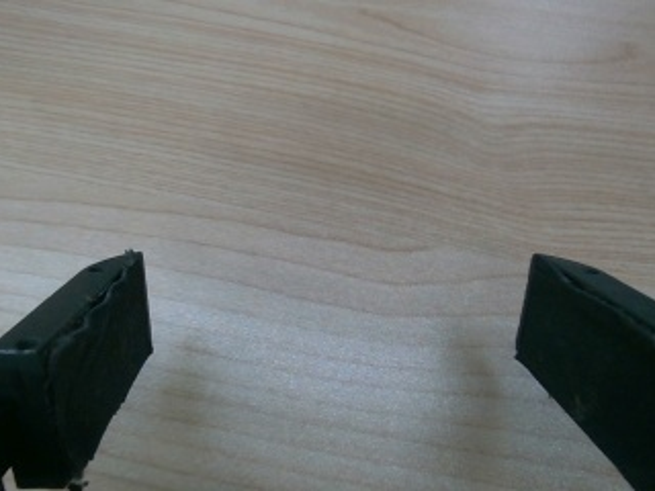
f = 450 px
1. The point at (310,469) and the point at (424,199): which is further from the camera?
point at (424,199)
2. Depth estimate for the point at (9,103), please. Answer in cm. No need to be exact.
14
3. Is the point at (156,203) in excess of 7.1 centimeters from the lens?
Yes
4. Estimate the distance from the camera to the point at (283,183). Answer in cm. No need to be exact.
13
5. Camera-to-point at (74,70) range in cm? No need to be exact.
15
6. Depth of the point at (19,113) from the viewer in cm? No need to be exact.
14
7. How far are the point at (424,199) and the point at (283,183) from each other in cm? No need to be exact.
4
